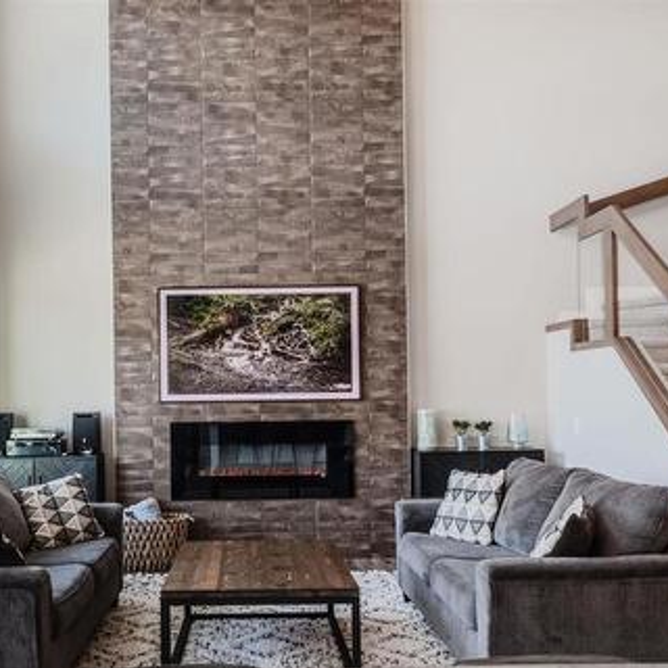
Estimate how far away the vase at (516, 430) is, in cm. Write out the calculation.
Opposite edges: (517, 413), (517, 448)
Real span ≈ 28.5 cm
Span in pixels = 448 - 413 = 35 px
Focal length ≈ 710 px
Depth = focal length * real span / span in pixels = 710 * 28.5 / 35 = 578.1 cm
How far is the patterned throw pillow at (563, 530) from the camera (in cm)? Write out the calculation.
Opposite edges: (585, 499), (531, 557)
Real span ≈ 33.7 cm
Span in pixels = sqrt((585 - 531)^2 + (557 - 499)^2) = 79 px
Depth = focal length * real span / span in pixels = 710 * 33.7 / 79 = 302.9 cm
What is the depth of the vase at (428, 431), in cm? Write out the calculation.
Opposite edges: (426, 408), (426, 449)
Real span ≈ 33.3 cm
Span in pixels = 449 - 408 = 41 px
Depth = focal length * real span / span in pixels = 710 * 33.3 / 41 = 576.7 cm
